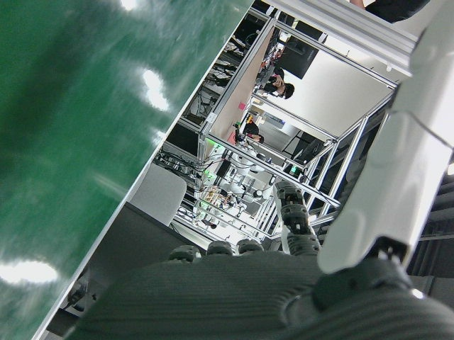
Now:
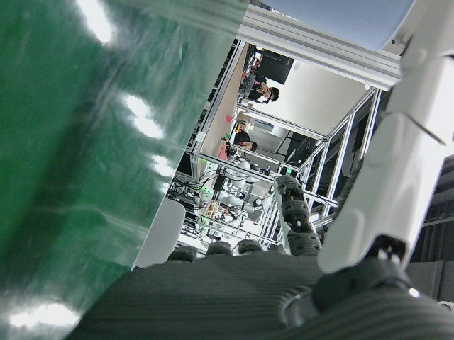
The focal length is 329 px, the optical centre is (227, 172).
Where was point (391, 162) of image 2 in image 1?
moved
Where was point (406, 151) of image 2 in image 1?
moved
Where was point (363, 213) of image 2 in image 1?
on the gripper
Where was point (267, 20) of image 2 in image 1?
out of view
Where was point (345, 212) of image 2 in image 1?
on the gripper
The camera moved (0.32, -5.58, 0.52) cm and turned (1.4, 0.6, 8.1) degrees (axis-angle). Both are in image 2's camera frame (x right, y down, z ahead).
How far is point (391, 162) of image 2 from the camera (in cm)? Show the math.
Same point in image 1: it moved, so can't triangulate
Estimated depth ≈ 7.3 cm
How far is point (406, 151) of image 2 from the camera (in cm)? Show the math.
Same point in image 1: it moved, so can't triangulate
Estimated depth ≈ 7.2 cm
